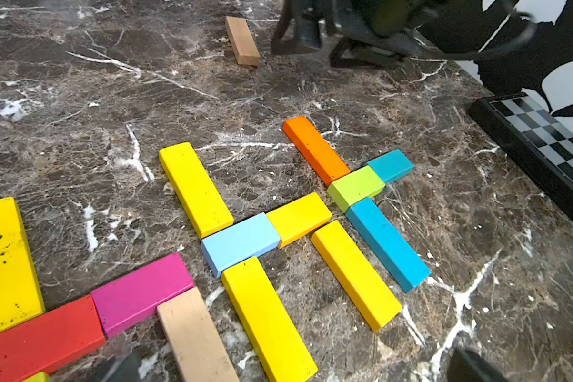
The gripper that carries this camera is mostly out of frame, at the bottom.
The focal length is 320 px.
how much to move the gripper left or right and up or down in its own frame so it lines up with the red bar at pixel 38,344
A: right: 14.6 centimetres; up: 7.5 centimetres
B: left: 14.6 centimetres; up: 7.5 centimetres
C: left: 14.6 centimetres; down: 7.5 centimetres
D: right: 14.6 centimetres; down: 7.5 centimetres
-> C
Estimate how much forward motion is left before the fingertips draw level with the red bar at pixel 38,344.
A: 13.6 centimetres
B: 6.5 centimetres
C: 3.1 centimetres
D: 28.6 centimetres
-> B
